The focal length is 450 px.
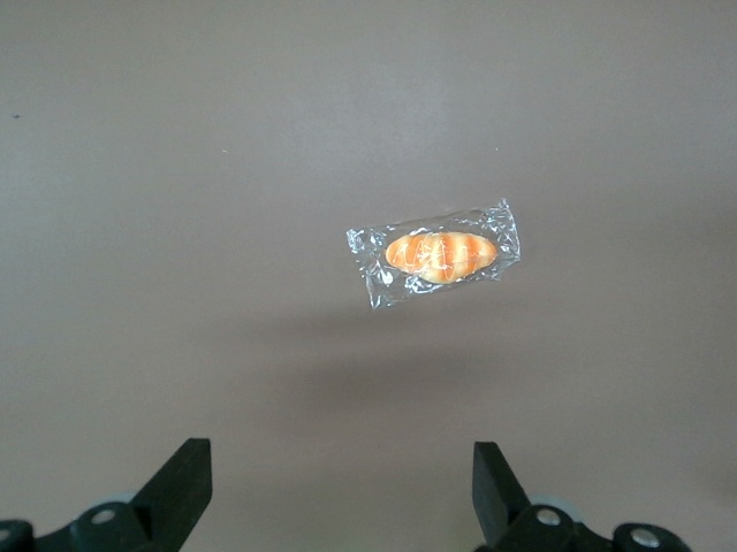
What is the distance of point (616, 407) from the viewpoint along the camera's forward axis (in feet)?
1.911

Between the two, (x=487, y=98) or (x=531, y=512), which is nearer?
(x=531, y=512)

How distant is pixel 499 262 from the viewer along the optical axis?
556 mm

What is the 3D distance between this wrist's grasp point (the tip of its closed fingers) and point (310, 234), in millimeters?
409

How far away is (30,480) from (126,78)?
0.537m

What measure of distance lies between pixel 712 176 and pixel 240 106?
57.5 cm

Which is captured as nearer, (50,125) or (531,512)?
(531,512)

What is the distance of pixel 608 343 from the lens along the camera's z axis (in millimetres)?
571

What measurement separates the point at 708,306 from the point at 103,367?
2.557 feet

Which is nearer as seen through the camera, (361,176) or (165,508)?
(165,508)

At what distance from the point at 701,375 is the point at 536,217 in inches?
12.00

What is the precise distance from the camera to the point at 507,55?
0.521m

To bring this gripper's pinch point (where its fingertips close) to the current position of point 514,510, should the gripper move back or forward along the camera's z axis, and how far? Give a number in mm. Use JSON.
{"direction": "back", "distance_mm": 52}

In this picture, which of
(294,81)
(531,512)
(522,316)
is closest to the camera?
(531,512)

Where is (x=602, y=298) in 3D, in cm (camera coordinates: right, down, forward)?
(29.2, 2.0, 56.3)

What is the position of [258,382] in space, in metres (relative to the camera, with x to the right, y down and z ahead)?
(-0.146, 0.130, 0.577)

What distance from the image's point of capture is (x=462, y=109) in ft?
1.744

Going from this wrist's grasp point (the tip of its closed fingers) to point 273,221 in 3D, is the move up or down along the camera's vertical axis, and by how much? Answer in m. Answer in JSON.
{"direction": "up", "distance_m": 0.127}

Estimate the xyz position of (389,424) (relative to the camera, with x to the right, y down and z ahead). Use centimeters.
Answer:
(2.4, 18.8, 58.6)

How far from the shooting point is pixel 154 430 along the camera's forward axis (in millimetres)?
586

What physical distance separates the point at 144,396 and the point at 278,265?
0.248m

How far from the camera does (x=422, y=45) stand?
0.521 metres

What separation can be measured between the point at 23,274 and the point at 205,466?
1.869 ft

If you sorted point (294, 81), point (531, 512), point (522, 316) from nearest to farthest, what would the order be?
point (531, 512) < point (294, 81) < point (522, 316)

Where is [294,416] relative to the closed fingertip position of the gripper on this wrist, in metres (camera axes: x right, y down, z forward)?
(-0.090, 0.124, 0.422)

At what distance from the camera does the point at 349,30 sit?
1.703 ft

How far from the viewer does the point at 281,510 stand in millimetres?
607
